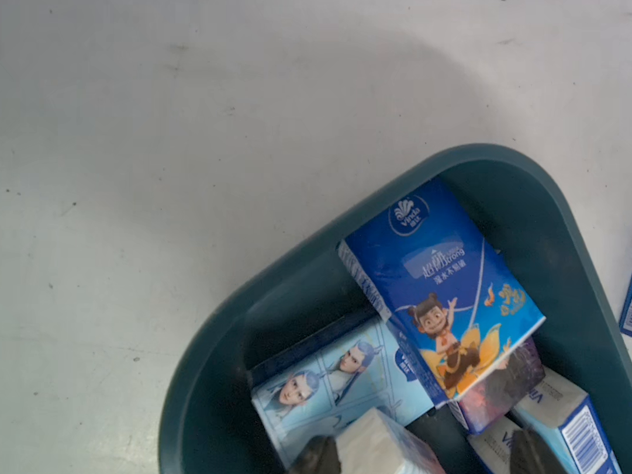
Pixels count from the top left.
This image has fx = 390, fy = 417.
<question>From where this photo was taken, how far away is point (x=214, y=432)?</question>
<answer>155 mm</answer>
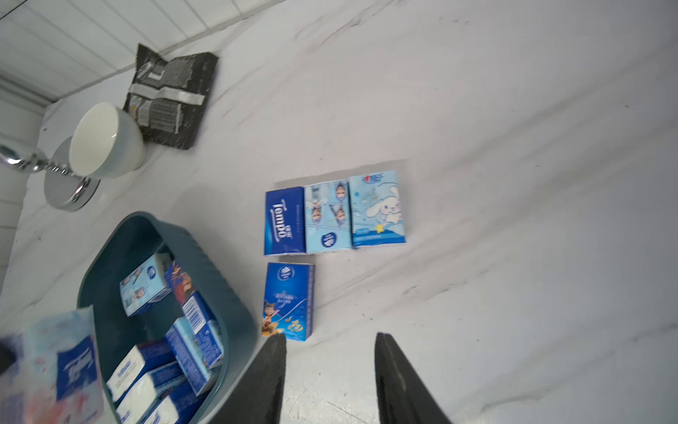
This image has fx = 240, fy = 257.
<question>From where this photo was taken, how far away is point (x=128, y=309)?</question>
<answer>327 mm</answer>
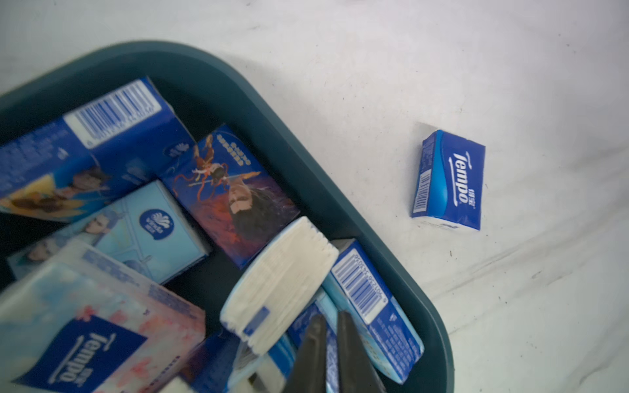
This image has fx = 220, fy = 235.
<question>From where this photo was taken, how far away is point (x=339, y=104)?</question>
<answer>190 mm</answer>
